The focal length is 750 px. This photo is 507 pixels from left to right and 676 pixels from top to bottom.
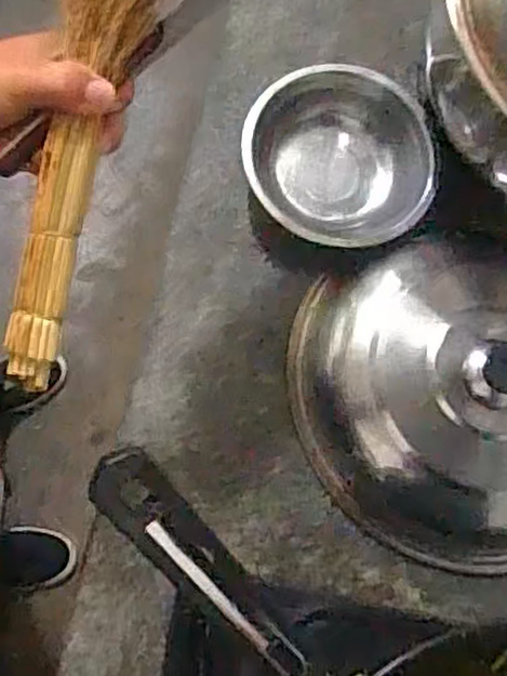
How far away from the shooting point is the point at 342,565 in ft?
2.215

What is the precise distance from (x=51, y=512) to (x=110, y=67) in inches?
40.07

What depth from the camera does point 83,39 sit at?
0.364 m

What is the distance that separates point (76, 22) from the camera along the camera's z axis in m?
0.366

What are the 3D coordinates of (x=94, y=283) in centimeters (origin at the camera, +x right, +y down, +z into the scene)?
(-30.6, -10.5, 140.2)

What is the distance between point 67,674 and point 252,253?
398 millimetres

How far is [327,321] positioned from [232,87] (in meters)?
0.259

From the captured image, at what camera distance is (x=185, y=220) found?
2.317 ft

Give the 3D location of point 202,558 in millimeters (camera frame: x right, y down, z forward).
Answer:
(-29, 117, 416)

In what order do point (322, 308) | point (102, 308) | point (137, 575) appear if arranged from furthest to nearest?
point (102, 308), point (322, 308), point (137, 575)

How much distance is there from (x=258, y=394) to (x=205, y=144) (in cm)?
25.0

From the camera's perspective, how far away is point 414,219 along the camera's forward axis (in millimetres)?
706

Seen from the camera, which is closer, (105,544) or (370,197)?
(105,544)

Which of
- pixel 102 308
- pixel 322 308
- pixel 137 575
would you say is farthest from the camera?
pixel 102 308

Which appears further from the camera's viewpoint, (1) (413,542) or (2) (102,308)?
(2) (102,308)

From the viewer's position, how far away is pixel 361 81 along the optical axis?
0.717 meters

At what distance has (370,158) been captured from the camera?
0.730 metres

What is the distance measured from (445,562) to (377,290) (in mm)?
240

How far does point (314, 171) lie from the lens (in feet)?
2.412

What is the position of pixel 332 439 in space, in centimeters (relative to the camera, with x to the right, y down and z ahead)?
(6.7, 8.8, 69.4)

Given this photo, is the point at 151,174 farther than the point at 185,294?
Yes

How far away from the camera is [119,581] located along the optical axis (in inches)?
25.37

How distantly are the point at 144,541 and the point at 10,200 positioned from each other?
3.431 feet
